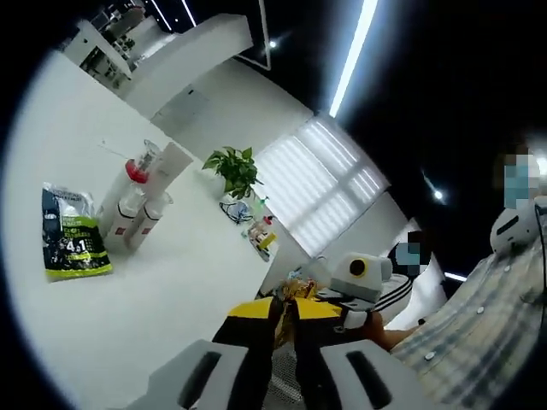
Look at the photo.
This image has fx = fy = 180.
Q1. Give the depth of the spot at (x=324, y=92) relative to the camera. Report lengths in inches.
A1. 92.8in

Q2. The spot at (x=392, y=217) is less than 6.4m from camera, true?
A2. yes

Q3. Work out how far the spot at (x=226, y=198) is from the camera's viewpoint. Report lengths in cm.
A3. 125.7cm

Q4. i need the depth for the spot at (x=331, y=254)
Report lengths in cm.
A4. 253.7cm

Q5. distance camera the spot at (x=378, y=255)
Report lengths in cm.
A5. 256.1cm

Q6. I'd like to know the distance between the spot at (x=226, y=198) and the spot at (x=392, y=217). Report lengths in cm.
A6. 261.3cm

